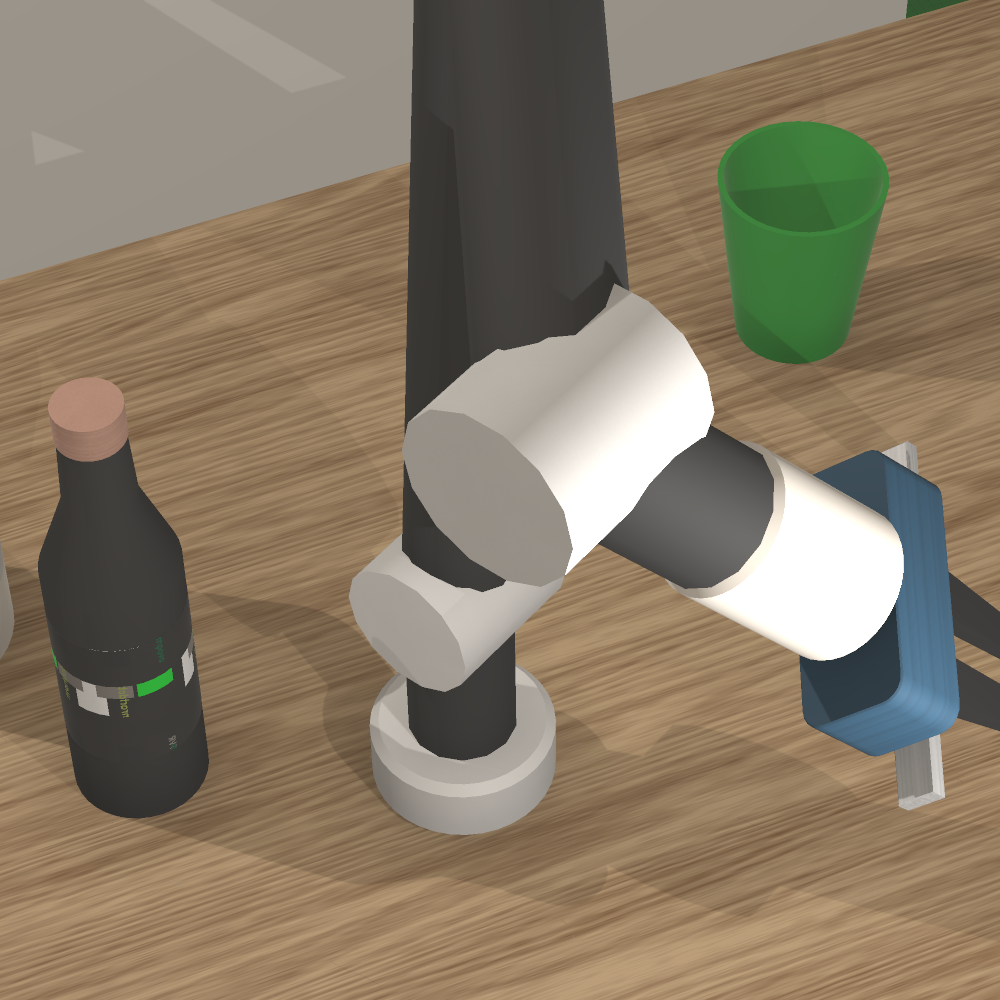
From where the camera stands, is the bottle @ (x=118, y=617) or the cup @ (x=792, y=270) closer?

the bottle

From where this photo was taken, how far away is the surface at (x=780, y=947)?

around 4.5 ft

Need the farther of the surface at (x=169, y=587) and the surface at (x=575, y=186) from the camera.

the surface at (x=169, y=587)

Is the surface at (x=901, y=919) nearer to the camera than the surface at (x=498, y=531), or the other way round?

the surface at (x=498, y=531)

Work out how far the surface at (x=393, y=716) is from the camera's viewpoint.

around 4.7 ft

how far away is the surface at (x=180, y=646) from the camera in this shot

around 4.5 ft

